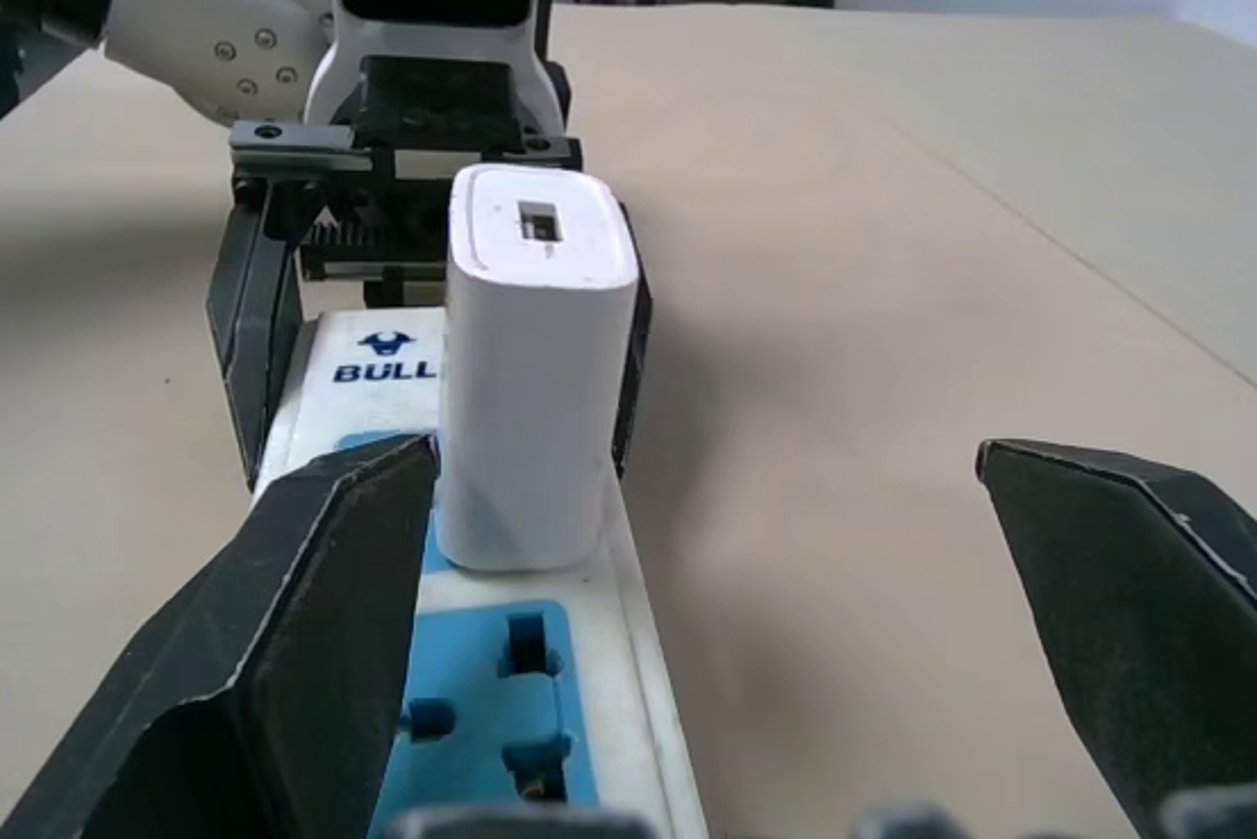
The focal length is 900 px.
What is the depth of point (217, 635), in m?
0.060
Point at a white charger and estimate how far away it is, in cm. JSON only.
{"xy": [542, 246], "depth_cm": 11.8}
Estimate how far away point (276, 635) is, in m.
0.061
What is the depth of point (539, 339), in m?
0.114
